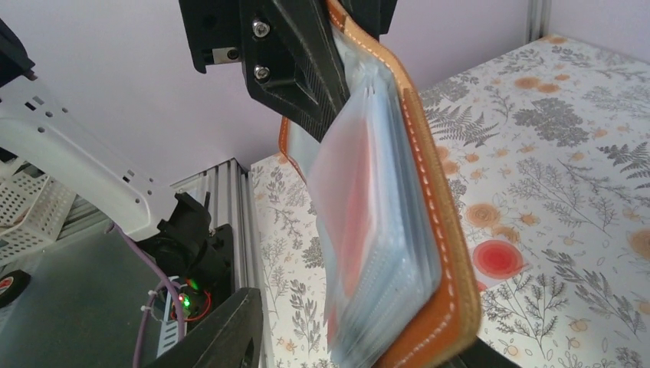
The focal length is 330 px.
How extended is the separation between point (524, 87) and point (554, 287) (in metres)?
0.399

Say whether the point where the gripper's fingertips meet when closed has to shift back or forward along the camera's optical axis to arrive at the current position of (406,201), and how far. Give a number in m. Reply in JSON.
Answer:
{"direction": "back", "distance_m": 0.032}

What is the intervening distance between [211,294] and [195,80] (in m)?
0.397

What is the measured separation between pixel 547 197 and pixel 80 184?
0.555 meters

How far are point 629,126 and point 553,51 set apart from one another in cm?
26.0

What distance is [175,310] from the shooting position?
0.454 meters

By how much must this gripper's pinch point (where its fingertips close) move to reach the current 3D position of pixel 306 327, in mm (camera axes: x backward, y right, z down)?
(-315, -27, 142)

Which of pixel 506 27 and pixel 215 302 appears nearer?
pixel 215 302

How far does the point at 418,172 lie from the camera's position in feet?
0.219

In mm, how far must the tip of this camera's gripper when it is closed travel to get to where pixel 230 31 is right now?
130

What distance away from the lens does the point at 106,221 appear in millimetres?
734

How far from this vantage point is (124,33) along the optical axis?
0.549 meters

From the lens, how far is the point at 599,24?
59.3 centimetres

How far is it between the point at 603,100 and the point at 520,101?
115 millimetres

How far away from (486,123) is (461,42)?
24.3 centimetres

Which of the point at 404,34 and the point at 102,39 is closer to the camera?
the point at 102,39

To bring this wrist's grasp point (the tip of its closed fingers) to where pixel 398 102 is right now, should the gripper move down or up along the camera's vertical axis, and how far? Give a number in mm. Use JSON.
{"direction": "up", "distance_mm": 55}

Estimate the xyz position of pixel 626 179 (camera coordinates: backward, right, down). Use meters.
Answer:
(-0.408, 0.376, -0.010)

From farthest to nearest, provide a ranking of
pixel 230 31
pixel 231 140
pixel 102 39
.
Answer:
1. pixel 231 140
2. pixel 102 39
3. pixel 230 31

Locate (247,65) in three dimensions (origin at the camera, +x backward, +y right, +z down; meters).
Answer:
(-0.145, -0.035, -0.054)

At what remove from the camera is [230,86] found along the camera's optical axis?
64.6cm

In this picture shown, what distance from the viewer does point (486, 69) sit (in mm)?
676

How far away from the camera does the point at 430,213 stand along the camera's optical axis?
0.060 m

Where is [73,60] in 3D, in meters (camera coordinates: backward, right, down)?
(-0.556, -0.432, -0.217)

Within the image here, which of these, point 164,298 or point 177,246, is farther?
point 164,298

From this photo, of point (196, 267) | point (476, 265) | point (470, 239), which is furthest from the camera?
point (196, 267)

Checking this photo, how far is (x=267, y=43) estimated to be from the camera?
0.455ft
